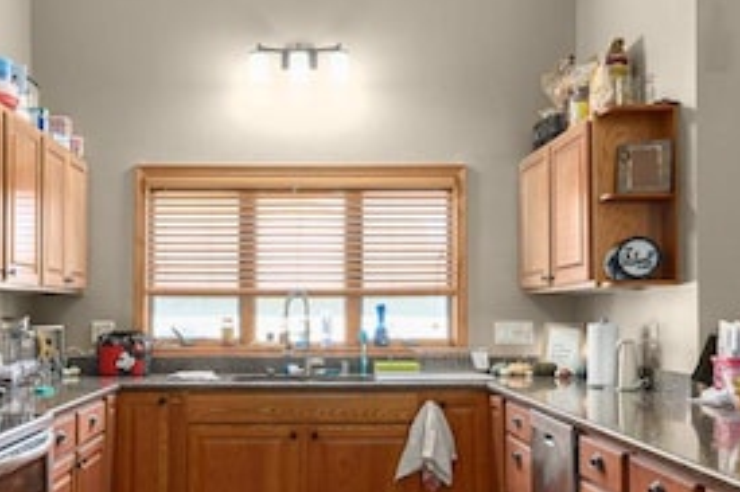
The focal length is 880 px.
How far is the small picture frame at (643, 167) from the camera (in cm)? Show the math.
Edges: (614, 167), (673, 167)
Physical size: about 23.7 cm
Size in pixels = 673 - 614 = 59 px
Depth = focal length * physical size / size in pixels = 880 * 23.7 / 59 = 353.5 cm
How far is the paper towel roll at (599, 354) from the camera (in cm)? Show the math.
Edges: (603, 321), (598, 388)
Physical size: about 30.1 cm
Size in pixels = sqrt((603 - 598)^2 + (388 - 321)^2) = 67 px
Depth = focal length * physical size / size in pixels = 880 * 30.1 / 67 = 395.3 cm
